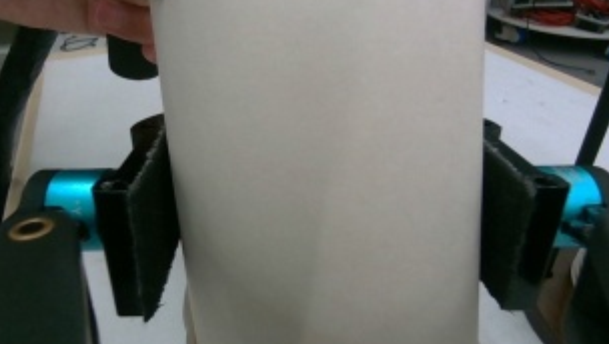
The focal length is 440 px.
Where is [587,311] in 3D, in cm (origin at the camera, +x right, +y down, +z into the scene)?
(4.6, 2.3, 7.4)

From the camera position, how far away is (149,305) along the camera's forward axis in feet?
0.277

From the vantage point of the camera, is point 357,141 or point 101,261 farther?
point 101,261

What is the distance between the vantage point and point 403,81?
6.7 centimetres

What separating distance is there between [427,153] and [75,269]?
0.186ft

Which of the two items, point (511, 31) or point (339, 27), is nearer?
point (339, 27)

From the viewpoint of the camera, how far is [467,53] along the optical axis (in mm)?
73

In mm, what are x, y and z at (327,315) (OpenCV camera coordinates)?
(4, 25, 77)

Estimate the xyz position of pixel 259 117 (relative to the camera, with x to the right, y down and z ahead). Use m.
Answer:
(-0.007, -0.009, 0.068)

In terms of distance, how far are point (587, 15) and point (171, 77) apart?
3.533m

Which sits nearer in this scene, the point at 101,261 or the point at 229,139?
the point at 229,139

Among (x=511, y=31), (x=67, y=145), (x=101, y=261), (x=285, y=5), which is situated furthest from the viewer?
(x=511, y=31)

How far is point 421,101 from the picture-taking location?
0.228 feet

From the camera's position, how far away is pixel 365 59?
0.212ft

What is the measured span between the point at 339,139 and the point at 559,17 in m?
3.485

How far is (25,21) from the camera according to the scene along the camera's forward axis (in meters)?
0.177

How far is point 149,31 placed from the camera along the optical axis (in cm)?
15.9

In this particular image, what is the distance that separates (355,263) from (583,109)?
42.8cm

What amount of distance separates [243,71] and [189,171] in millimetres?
23

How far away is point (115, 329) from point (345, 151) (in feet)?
0.578

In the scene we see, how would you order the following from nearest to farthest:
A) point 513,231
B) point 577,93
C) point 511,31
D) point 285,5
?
point 285,5
point 513,231
point 577,93
point 511,31

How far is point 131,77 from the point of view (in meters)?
0.181

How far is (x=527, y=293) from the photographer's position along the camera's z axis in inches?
3.50
